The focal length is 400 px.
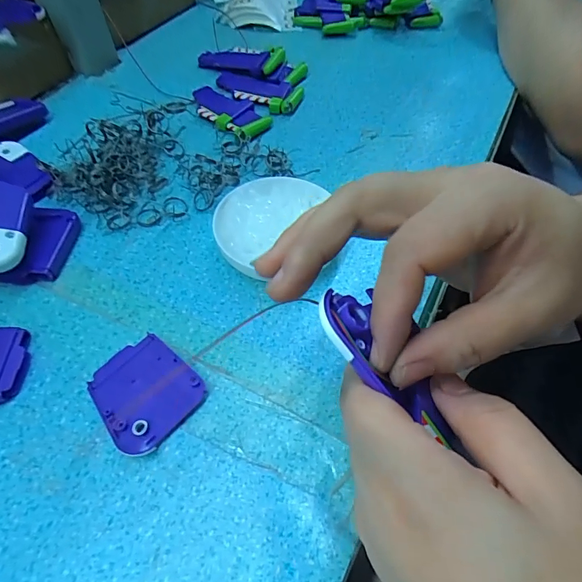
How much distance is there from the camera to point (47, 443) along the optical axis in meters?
0.212

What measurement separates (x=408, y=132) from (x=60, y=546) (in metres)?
0.400

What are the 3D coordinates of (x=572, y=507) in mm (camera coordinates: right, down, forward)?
(73, 56, 99)

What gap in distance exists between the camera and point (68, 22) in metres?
0.402

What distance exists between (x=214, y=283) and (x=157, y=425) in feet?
0.333

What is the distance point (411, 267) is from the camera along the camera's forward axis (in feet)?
0.420

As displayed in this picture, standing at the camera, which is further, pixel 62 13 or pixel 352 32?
pixel 352 32

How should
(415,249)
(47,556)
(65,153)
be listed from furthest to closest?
1. (65,153)
2. (47,556)
3. (415,249)

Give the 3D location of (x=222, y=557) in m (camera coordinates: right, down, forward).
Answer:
(-0.032, 0.125, 0.183)

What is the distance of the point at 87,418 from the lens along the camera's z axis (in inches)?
8.70

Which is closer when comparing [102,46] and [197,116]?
[197,116]

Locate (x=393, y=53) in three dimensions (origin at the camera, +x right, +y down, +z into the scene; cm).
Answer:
(12.1, -28.0, 47.8)

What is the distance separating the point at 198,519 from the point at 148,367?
0.088 meters

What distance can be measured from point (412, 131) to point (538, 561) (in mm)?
368

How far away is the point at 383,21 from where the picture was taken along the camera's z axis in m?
0.506

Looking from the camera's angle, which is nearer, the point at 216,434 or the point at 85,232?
the point at 216,434

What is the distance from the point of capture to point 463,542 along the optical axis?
0.094 metres

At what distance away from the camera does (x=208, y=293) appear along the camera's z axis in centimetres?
27.1

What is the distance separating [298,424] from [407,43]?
1.589 feet

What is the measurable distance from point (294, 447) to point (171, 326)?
0.356 feet

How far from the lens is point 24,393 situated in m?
0.229

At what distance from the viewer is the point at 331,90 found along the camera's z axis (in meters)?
0.422

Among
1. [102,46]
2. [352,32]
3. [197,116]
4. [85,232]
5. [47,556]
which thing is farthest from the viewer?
[352,32]
